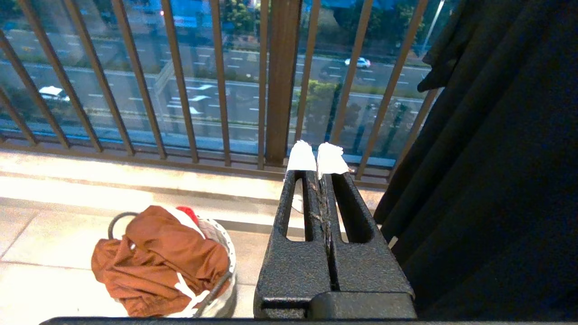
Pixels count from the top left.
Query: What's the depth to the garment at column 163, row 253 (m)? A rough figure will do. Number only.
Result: 0.76
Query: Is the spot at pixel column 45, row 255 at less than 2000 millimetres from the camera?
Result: yes
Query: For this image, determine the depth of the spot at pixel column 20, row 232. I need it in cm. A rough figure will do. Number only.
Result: 126
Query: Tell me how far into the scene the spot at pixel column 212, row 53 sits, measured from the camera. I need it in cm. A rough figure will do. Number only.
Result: 86
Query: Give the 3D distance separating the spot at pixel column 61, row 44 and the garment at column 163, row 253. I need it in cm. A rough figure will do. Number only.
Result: 71
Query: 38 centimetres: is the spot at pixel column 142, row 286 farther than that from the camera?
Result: yes
